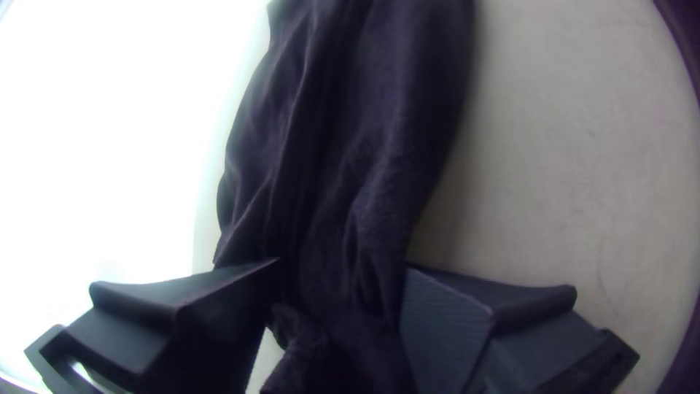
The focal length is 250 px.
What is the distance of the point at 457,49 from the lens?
0.08 metres

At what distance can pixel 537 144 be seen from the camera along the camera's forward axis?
63mm

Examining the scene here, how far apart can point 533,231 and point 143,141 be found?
0.60 meters

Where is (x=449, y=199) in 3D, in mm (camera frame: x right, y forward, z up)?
(43, 86, 1)

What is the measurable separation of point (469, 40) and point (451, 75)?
0.79 inches

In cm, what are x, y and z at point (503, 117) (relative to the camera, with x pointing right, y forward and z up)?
(6.2, 7.2, 3.1)

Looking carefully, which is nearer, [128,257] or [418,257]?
[418,257]

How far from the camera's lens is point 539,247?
0.06 metres

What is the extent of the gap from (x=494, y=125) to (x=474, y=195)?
28mm

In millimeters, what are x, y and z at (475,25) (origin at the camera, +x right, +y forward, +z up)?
(63, 77, 78)

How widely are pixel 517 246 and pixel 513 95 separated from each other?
0.180 feet

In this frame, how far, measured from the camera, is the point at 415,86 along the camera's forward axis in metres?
0.09

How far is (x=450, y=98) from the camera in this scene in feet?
0.28

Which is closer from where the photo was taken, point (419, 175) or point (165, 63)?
point (419, 175)

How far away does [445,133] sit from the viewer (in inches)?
3.40

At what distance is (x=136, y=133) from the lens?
0.40 m

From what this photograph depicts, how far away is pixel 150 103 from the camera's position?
405 millimetres

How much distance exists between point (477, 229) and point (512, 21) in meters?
0.09

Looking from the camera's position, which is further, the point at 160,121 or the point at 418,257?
the point at 160,121

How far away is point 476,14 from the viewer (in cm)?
7.6
